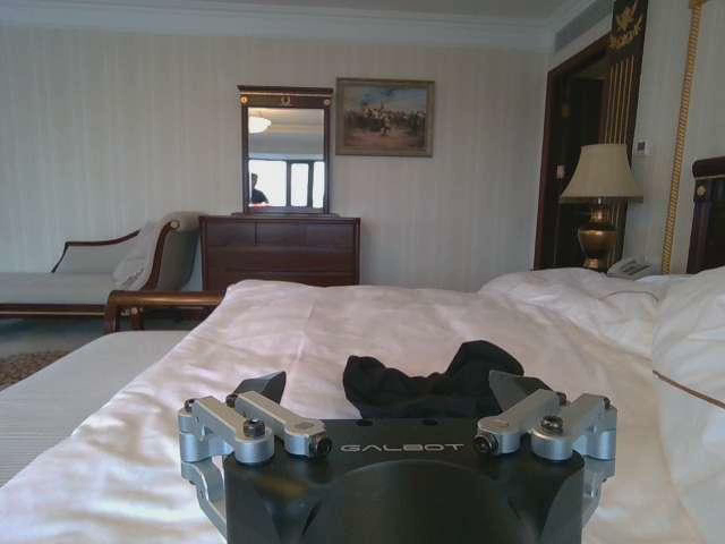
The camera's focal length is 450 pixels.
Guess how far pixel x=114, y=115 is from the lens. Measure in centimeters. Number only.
349.1

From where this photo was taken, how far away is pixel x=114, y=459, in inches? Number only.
20.5

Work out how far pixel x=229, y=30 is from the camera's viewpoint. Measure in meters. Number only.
3.469

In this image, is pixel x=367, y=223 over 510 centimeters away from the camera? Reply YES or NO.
NO.

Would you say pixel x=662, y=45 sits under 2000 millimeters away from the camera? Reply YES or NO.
NO.

